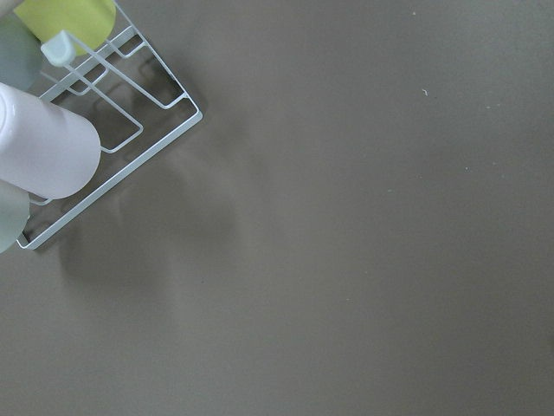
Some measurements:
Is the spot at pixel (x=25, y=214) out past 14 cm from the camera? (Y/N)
Y.
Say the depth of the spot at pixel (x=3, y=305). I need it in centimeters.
41.5 cm.
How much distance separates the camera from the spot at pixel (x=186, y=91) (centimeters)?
43.1 cm.
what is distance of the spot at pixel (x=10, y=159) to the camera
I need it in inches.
10.8 in.
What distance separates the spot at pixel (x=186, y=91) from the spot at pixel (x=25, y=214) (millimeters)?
198 mm.
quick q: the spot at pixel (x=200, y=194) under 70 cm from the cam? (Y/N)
Y.
